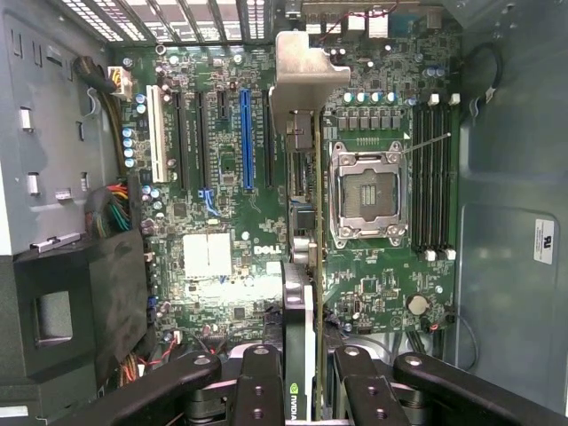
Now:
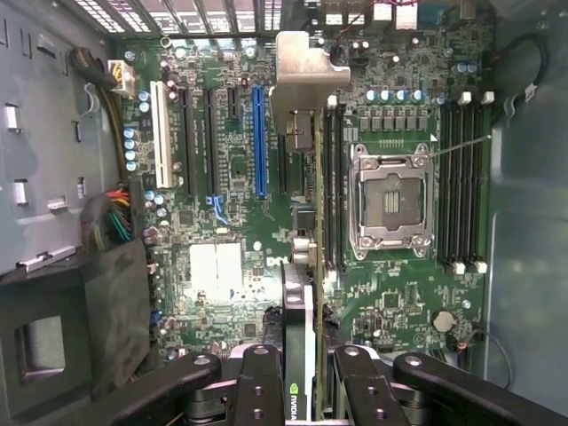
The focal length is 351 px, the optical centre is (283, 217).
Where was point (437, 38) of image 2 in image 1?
[409, 45]
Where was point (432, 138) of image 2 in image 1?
[405, 136]
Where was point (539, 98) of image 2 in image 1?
[498, 99]
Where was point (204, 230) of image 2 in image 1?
[196, 221]
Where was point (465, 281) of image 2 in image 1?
[437, 268]
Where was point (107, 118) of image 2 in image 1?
[108, 119]
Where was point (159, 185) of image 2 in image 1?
[155, 180]
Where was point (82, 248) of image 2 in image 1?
[86, 236]
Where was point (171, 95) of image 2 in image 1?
[166, 98]
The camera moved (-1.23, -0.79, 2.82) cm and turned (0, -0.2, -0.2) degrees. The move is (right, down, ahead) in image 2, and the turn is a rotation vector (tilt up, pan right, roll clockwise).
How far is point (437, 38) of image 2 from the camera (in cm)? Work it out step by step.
In image 1: (409, 45)
Lens distortion: small
Corrected for the turn = (409, 45) rotated by (0, 0.2, 0.2) degrees = (411, 45)
Parallax in x = 411 - 437 = -26 px
Pixels from centre = 411 - 283 = 128 px
Depth = (focal length · move right - pixels from centre · move ahead) / parallax = (351 · (-1.23) - 128 · 2.82) / (-26) = (-431.73 - 360.96) / (-26) = -792.69 / (-26) = 30.5 cm
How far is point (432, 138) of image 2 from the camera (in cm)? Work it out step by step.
In image 1: (405, 136)
Lens distortion: small
Corrected for the turn = (405, 136) rotated by (0, 0.2, 0.2) degrees = (407, 136)
Parallax in x = 407 - 432 = -25 px
Pixels from centre = 407 - 283 = 124 px
Depth = (focal length · move right - pixels from centre · move ahead) / parallax = (351 · (-1.23) - 124 · 2.82) / (-25) = (-431.73 - 349.68) / (-25) = -781.41 / (-25) = 31.3 cm
